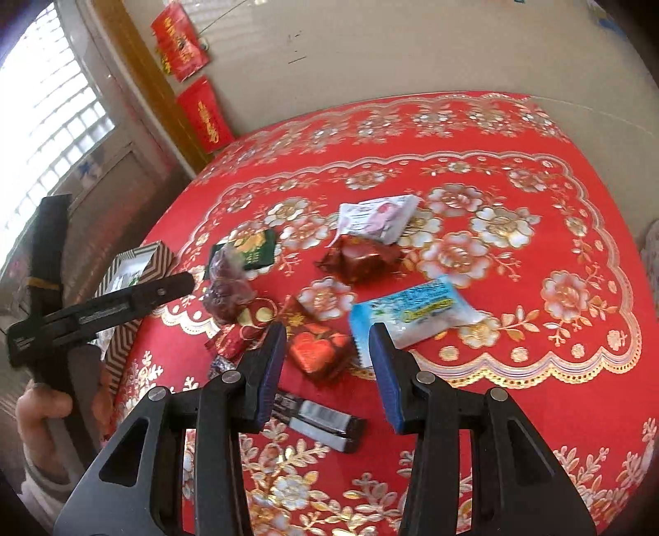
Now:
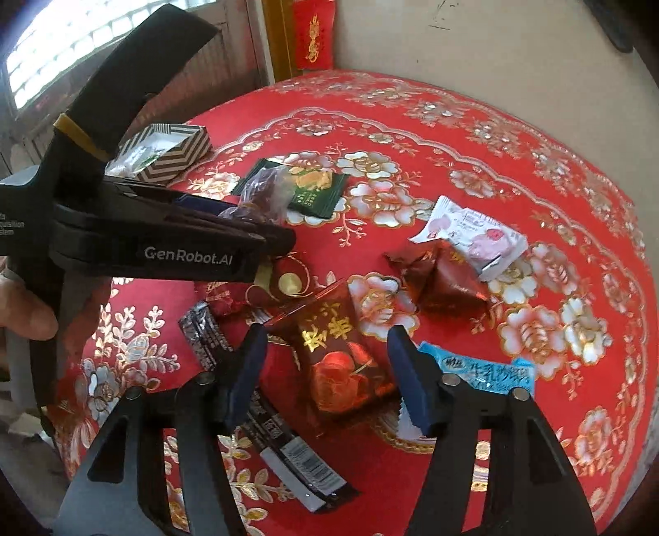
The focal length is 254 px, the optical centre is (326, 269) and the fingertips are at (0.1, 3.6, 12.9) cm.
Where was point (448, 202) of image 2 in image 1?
[347, 205]
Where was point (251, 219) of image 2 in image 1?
[223, 287]
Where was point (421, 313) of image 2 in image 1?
[355, 289]
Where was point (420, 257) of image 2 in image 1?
[330, 254]
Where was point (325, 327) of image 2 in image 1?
[288, 324]
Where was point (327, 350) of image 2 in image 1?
[295, 336]
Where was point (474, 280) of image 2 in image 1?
[377, 247]
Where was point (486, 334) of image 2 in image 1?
[408, 276]
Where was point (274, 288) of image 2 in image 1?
[256, 322]
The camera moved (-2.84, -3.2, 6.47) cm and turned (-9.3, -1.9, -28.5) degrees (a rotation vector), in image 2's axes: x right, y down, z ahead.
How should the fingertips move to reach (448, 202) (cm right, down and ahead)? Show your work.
Same point in image 1: (347, 205)
Lens distortion: too large to triangulate
Depth ≈ 18.2 cm
Right of the camera ≈ 9.8 cm
Down from the camera ≈ -5.4 cm
Offset = (right, down, depth) - fingertips = (9.8, -5.4, 18.2) - (0.1, 3.6, 12.9) = (9.7, -9.0, 5.3) cm
Would the fingertips close on that exact spot? no
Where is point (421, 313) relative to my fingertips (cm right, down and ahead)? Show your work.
Same point in image 1: (355, 289)
Lens distortion: too large to triangulate
Depth ≈ 14.3 cm
Right of the camera ≈ 5.7 cm
Down from the camera ≈ 2.6 cm
Offset = (right, down, depth) - fingertips = (5.7, 2.6, 14.3) - (0.1, 3.6, 12.9) = (5.6, -1.0, 1.4) cm
Would the fingertips close on that exact spot? no
